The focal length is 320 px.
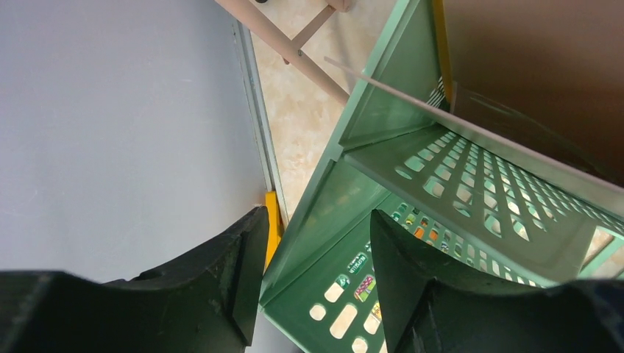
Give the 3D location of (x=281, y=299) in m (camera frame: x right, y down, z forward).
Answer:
(-0.017, 0.057, 0.148)

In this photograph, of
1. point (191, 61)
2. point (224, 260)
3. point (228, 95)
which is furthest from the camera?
point (228, 95)

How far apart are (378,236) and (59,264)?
286mm

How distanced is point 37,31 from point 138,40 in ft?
0.33

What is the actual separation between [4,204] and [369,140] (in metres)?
0.28

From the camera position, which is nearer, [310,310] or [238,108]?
[310,310]

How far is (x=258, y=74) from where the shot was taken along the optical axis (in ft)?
1.50

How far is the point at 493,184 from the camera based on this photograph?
158mm

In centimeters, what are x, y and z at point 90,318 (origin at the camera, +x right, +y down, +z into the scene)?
(-2.7, 1.7, 3.8)

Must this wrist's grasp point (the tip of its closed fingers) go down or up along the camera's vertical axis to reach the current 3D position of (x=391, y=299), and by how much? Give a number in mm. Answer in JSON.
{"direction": "down", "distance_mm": 21}

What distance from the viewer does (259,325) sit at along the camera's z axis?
19.08 inches

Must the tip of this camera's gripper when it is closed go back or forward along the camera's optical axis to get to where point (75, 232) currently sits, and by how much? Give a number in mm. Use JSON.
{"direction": "forward", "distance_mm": 131}

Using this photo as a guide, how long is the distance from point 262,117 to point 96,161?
22.6 cm

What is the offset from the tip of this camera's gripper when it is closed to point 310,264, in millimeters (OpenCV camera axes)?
(-4, 28, 22)

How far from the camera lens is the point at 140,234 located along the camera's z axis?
333 mm

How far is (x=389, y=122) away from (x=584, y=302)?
0.12m

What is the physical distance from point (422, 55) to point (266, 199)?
395mm

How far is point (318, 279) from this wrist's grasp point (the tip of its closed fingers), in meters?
0.04

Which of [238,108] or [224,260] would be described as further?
[238,108]

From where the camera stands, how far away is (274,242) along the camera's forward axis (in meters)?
0.45

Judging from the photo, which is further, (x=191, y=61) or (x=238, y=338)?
(x=191, y=61)

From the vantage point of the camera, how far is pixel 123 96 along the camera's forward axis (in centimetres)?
33.5

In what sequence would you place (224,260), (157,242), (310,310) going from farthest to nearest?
(157,242) > (310,310) > (224,260)

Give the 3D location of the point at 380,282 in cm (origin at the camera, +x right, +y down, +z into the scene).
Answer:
(2.4, 4.0, 11.9)

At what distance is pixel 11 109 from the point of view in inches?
9.87

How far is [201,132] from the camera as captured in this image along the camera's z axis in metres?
0.43

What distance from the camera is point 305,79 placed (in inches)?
16.23
